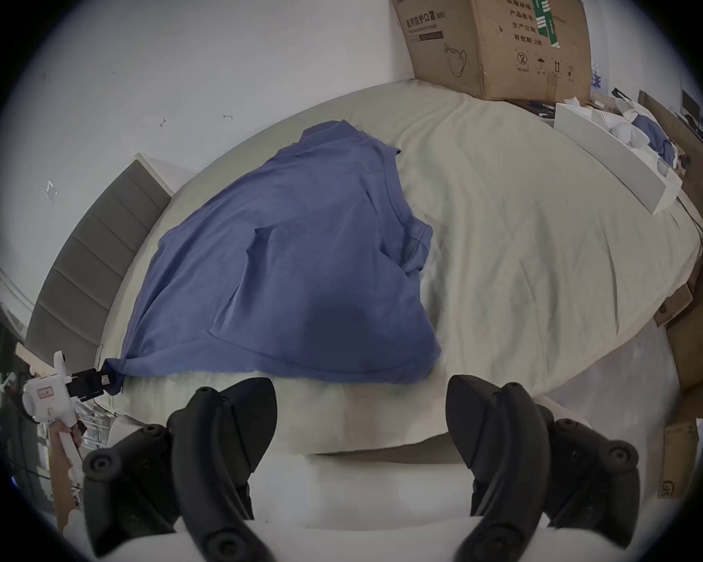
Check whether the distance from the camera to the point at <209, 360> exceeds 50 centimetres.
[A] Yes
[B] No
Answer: [B]
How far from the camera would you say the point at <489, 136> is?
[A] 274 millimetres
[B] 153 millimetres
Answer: [A]
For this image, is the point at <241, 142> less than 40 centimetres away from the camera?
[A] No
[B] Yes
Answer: [A]
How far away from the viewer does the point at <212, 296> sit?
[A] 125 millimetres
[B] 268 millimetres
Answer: [B]
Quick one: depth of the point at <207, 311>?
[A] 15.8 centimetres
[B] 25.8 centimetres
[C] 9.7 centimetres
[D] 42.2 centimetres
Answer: [B]
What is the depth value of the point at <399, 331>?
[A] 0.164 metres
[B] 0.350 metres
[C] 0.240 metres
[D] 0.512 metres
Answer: [A]
